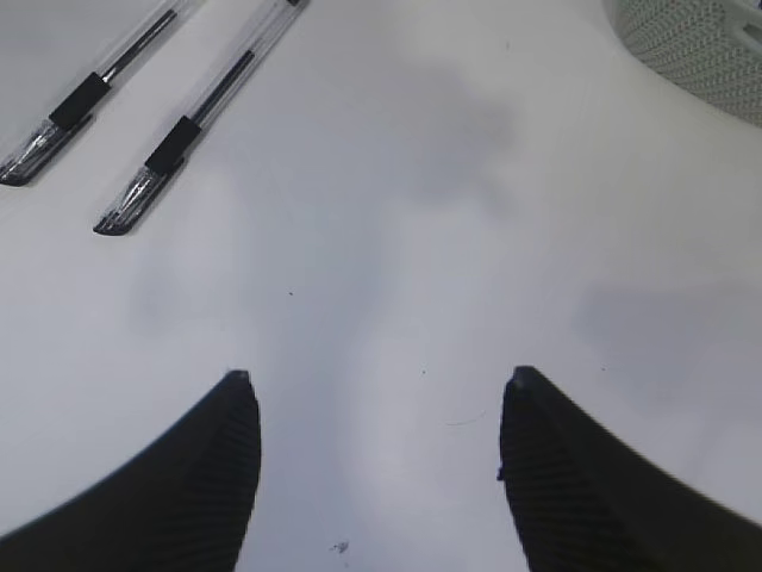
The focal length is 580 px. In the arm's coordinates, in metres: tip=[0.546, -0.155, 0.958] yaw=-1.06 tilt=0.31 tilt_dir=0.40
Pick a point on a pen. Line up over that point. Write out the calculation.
Pen: at (276, 17)
Where the gripper would land: (358, 275)
Offset right in the image ~ -0.038 m
Offset up in the image ~ 0.124 m
Image right, in the arm's axes = (cos(yaw), sin(yaw)) = (cos(-1.06), sin(-1.06)) = (0.489, -0.872)
Image up, in the arm's axes = (-sin(yaw), cos(yaw)) = (0.872, 0.489)
Move = offset right * image right + offset up * image up = -0.038 * (0.489, -0.872) + 0.124 * (0.872, 0.489) = (0.090, 0.094) m
Goal = tip + move = (0.546, -0.155) + (0.090, 0.094) = (0.636, -0.061) m
Distance to move = sqrt(0.090**2 + 0.094**2) = 0.130 m
Lined up already (within 0.02 m)? 0.130 >= 0.02, so no
